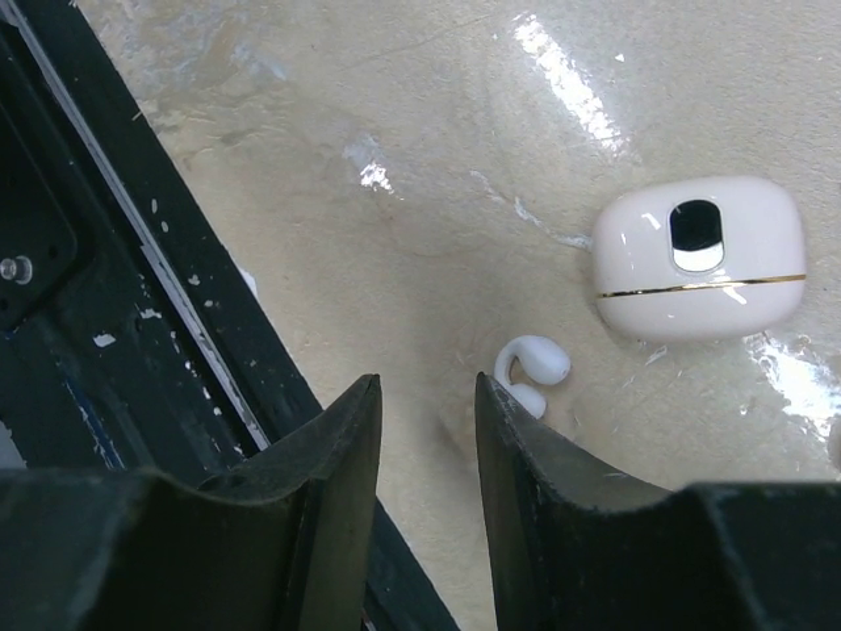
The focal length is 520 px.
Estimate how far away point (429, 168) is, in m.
0.181
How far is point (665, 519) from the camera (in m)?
0.036
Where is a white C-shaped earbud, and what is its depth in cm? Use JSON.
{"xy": [544, 360], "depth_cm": 15.9}
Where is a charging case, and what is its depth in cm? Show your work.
Pixel: (699, 259)
Edge pixels: (692, 180), (706, 339)
Apparent size = √((706 − 692)² + (339 − 180)²) = 160 px
Real size ≈ 4.2 cm
Distance from the camera = focal length × real size ÷ apparent size = 520 × 4.2 ÷ 160 = 13.7 cm
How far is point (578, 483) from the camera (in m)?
0.072
